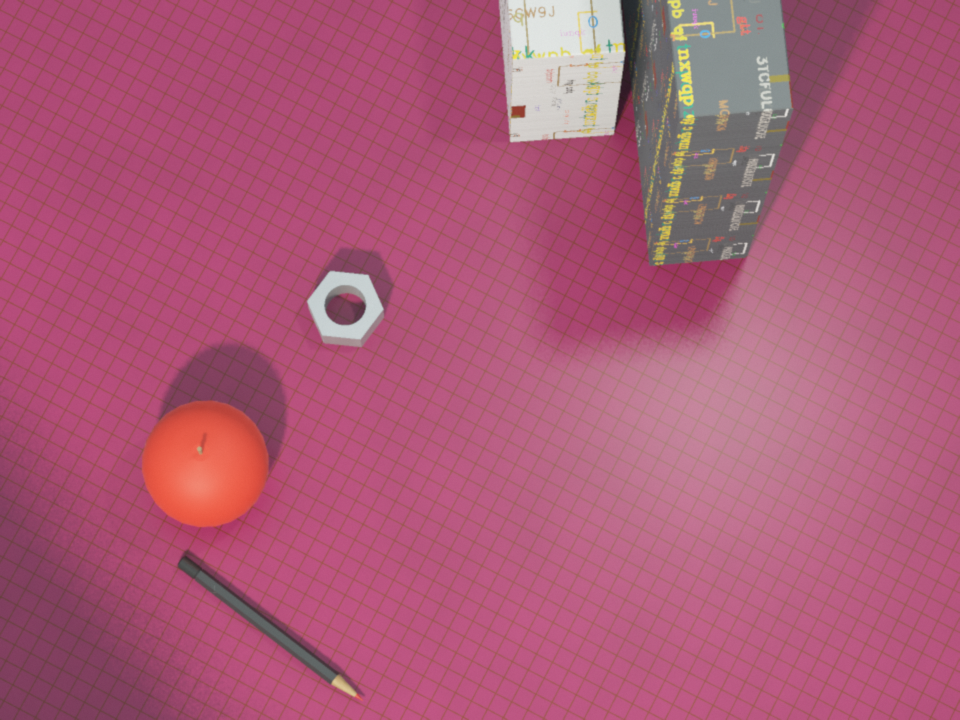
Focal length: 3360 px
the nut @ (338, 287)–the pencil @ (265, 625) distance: 0.2 m
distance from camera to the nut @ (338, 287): 2.0 m
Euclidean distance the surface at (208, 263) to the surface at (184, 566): 0.2 m
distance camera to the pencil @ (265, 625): 1.9 m
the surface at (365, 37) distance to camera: 2.0 m
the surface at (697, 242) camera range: 1.9 m
